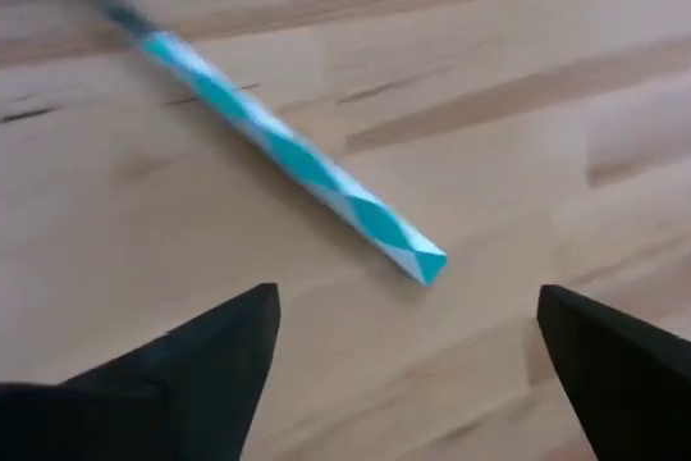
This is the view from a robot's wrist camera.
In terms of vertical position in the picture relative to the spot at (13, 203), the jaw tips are further down.
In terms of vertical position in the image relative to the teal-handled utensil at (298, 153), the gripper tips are further down.
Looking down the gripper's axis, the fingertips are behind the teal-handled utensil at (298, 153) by 0.04m.
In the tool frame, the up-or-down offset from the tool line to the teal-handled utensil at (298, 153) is 0.03m up.
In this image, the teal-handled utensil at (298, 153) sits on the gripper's left.
